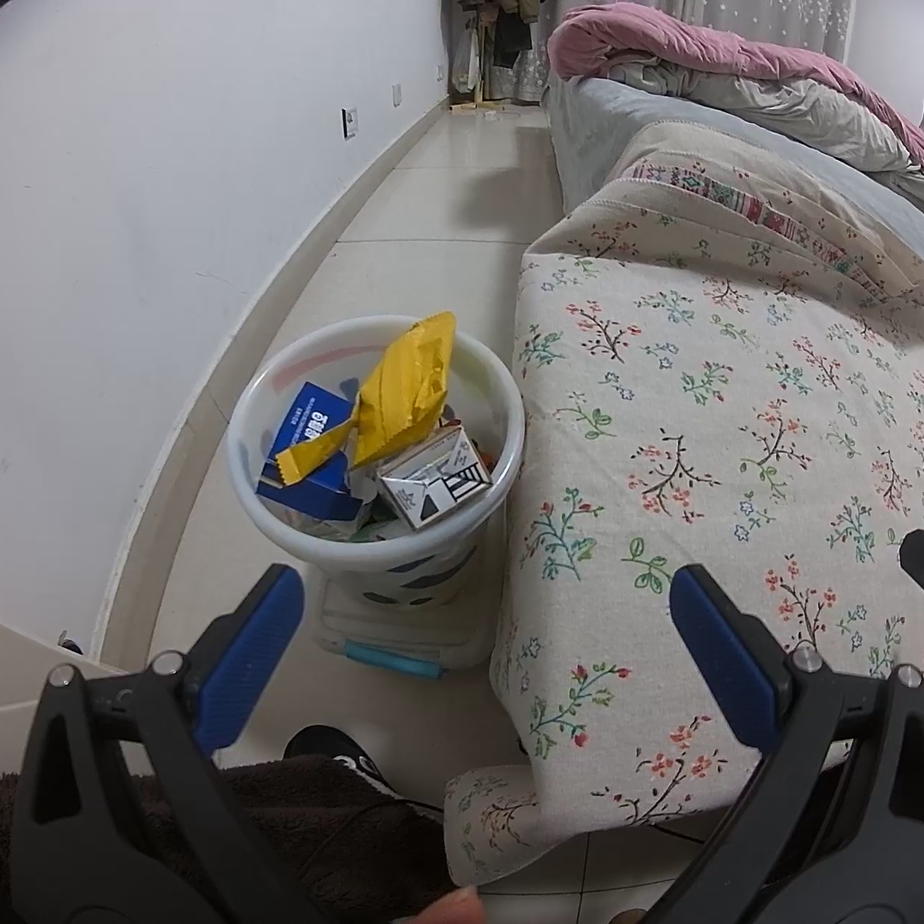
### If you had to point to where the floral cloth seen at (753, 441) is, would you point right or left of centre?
right

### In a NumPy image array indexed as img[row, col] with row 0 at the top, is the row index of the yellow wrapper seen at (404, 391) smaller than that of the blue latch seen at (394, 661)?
yes

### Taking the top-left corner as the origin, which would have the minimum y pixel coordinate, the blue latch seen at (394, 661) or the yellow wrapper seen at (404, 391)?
the yellow wrapper

